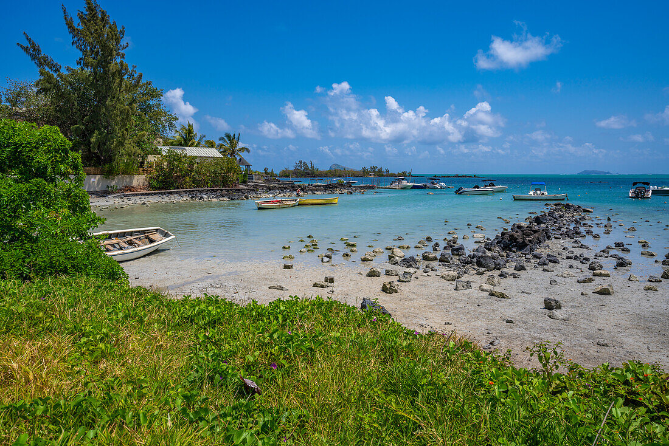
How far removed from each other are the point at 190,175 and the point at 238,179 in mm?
9100

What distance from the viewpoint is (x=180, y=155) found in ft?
162

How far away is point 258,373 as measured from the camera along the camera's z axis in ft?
11.6

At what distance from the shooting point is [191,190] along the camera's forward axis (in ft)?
160

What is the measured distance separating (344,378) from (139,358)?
2020mm

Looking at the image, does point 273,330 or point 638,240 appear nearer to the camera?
point 273,330

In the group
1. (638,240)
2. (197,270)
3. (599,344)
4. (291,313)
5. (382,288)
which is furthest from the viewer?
(638,240)

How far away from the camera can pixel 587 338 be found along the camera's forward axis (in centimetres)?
647

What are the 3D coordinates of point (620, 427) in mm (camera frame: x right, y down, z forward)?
(2098, 1504, 2637)

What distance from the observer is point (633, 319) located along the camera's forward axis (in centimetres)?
737

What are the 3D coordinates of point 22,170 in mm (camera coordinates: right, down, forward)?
(-5748, -970, 6617)

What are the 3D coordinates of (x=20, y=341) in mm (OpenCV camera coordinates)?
(-3088, 1169, 3527)

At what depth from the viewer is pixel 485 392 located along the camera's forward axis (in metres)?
3.17

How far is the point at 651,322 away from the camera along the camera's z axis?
720 cm

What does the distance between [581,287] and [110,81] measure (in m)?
46.6

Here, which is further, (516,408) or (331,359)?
(331,359)

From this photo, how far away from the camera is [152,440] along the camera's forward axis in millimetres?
2348

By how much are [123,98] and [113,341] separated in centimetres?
4536

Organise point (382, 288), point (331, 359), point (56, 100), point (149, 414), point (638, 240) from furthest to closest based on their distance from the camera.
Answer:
point (56, 100) > point (638, 240) > point (382, 288) > point (331, 359) > point (149, 414)

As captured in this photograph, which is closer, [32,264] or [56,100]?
[32,264]

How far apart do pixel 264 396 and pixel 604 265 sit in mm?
13394

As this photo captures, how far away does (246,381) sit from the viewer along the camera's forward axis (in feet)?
10.8

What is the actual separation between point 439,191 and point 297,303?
257 ft
